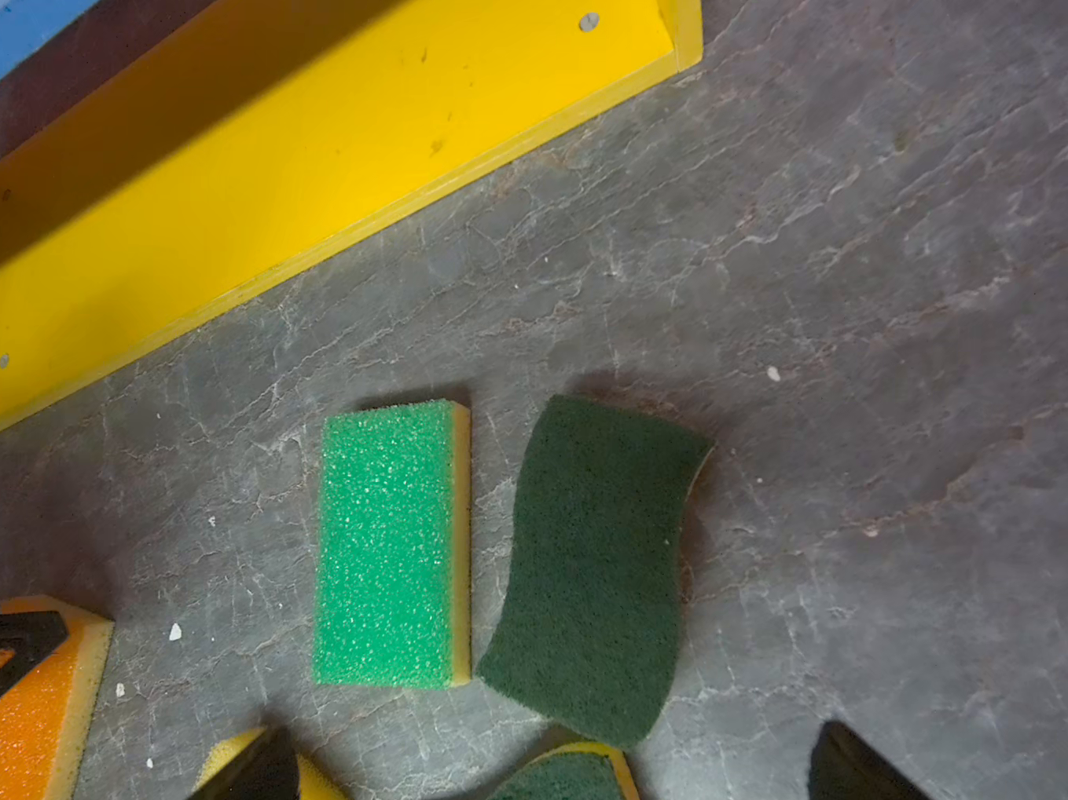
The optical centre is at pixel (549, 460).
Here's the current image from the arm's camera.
Compute the position of the green sponge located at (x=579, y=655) relative to the camera in meters. Axis convention: x right, y down, z forward.
Answer:
(0.012, 0.067, 0.191)
